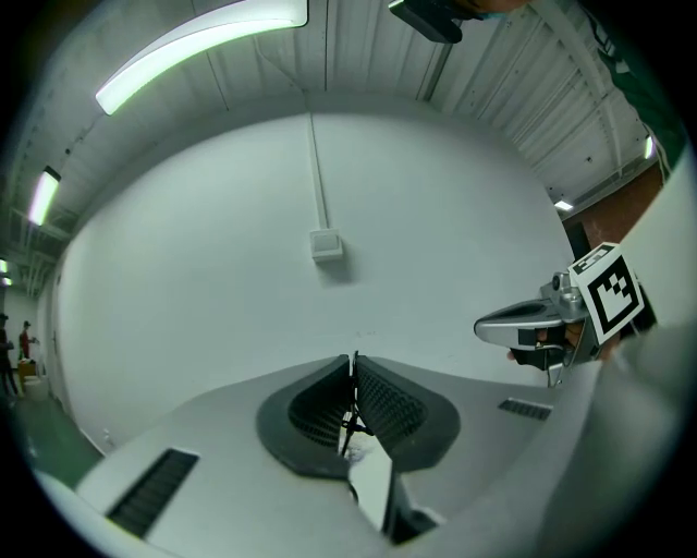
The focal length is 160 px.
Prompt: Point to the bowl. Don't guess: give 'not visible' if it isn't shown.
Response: not visible

Prompt: Pixel (x=469, y=211) is how far from the camera? A rough figure will do. Spell it out.
Response: fifty-eight centimetres

Prompt: Give the pixel coordinates of the switch box. Don't guess: give 'not visible' if it isn't shown.
Response: (x=326, y=245)

Prompt: How far is pixel (x=310, y=243) to pixel (x=486, y=325)? A rough figure will do. Spell it out.
Response: forty-two centimetres

